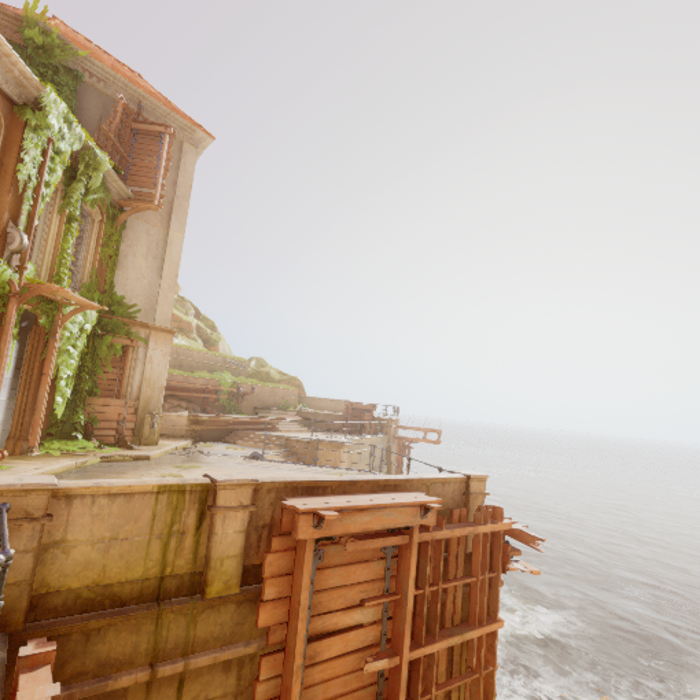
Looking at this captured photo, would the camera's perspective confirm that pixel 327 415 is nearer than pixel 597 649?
No

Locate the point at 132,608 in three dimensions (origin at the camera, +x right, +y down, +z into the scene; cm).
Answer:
(-259, 309, 532)

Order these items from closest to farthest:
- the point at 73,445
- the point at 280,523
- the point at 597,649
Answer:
the point at 280,523 → the point at 73,445 → the point at 597,649

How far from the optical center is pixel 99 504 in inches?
206

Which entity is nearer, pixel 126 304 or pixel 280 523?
pixel 280 523

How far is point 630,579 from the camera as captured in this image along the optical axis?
30464 millimetres

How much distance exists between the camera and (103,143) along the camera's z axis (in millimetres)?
14582

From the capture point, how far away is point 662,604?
26.5 metres

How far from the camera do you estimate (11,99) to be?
10.3 meters

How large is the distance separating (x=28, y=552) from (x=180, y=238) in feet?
50.1

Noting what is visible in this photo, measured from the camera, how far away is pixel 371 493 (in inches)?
290

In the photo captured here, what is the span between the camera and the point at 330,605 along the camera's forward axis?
6688mm

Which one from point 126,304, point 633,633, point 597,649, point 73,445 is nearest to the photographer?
point 73,445

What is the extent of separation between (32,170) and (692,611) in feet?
123

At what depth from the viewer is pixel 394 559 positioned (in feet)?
24.5

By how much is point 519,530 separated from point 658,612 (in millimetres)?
24067

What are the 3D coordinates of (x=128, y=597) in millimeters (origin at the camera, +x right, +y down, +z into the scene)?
(-2663, 2981, 5366)

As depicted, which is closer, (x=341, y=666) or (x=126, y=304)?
(x=341, y=666)

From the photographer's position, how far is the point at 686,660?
2006 cm

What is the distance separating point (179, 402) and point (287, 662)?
18.5m

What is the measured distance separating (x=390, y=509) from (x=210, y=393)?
20.0 metres

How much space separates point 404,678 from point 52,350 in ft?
40.0

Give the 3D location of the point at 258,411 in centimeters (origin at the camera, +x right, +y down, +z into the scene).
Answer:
(-569, 382, 2762)
